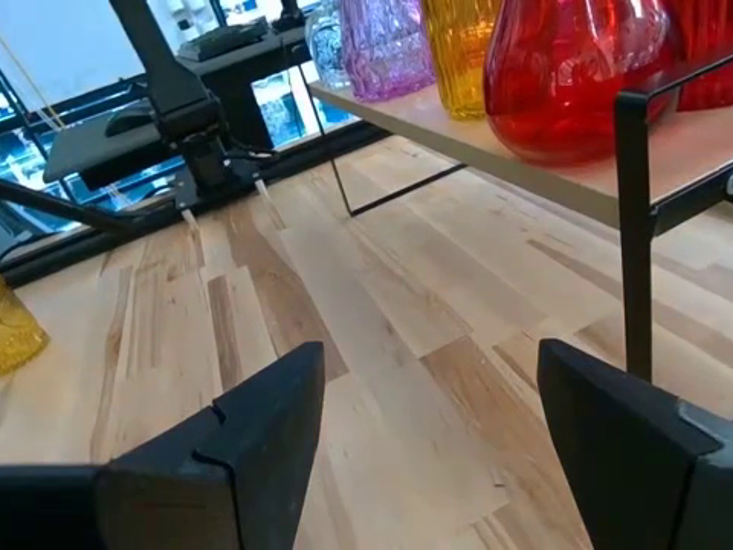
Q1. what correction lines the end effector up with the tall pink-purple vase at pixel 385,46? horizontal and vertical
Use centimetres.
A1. left by 1.3 and up by 8.3

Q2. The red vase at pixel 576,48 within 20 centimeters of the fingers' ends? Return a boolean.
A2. true

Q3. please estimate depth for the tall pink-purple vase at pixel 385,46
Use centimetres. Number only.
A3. 32.5

